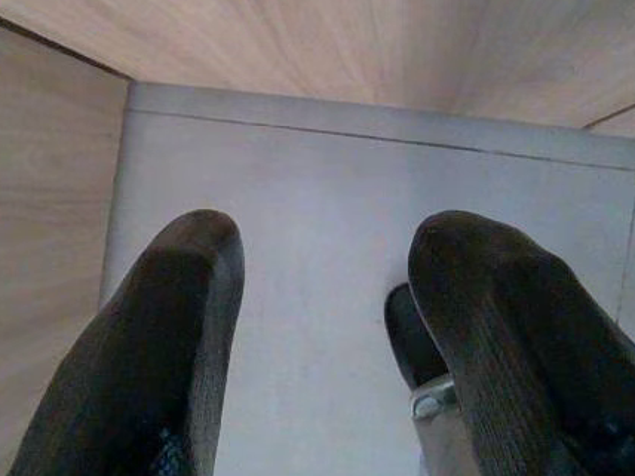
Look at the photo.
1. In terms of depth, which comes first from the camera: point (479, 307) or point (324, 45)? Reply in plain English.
For point (479, 307) versus point (324, 45), closer to the camera is point (479, 307).
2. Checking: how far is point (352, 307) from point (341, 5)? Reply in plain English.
Point (341, 5) lies at a distance from point (352, 307) of about 44.5 cm.
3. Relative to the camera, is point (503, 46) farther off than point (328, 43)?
no
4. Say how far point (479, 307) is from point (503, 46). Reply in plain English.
The actual distance between point (479, 307) and point (503, 46) is close to 28.9 cm.
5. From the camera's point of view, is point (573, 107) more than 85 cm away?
no
